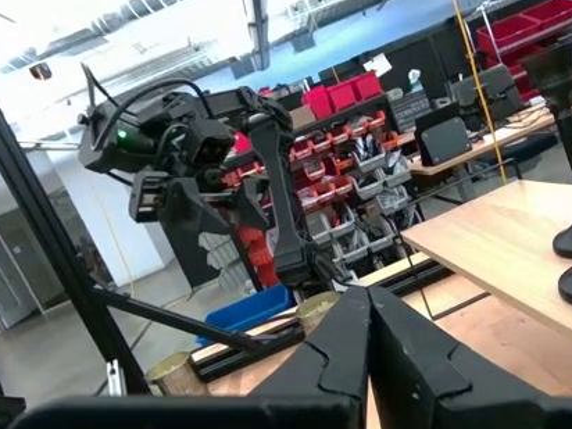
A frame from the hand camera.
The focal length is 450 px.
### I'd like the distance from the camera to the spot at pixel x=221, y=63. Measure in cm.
It's 478.8 cm away.

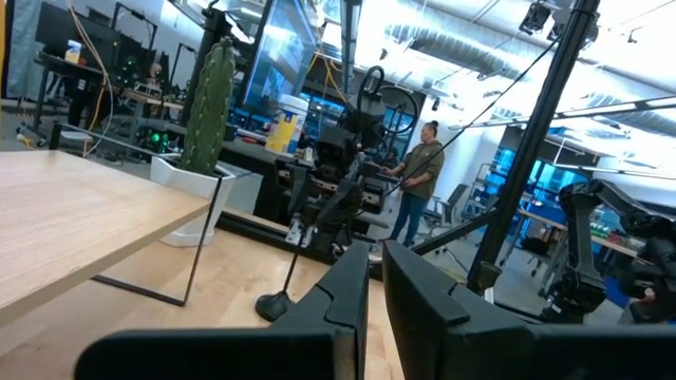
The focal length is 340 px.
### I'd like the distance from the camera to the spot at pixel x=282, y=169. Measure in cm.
It's 55.5 cm away.

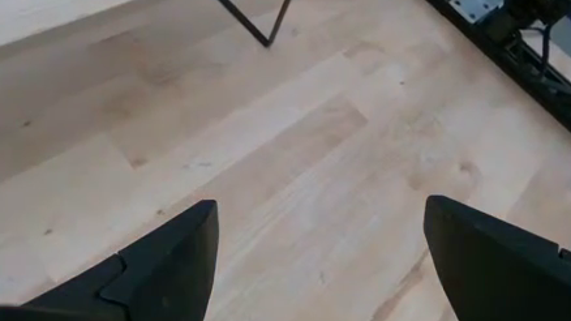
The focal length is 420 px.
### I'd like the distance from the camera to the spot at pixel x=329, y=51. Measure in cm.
It's 53.3 cm away.

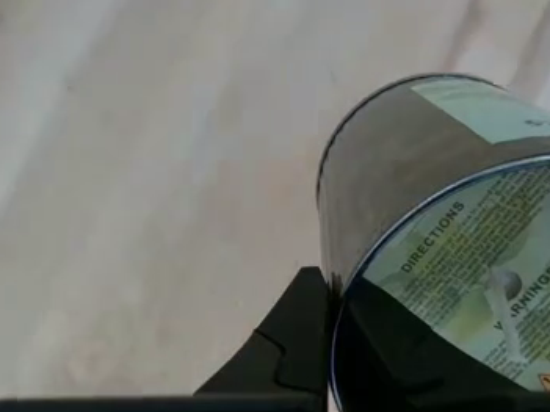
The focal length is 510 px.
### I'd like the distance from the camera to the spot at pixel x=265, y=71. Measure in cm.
It's 30.1 cm away.

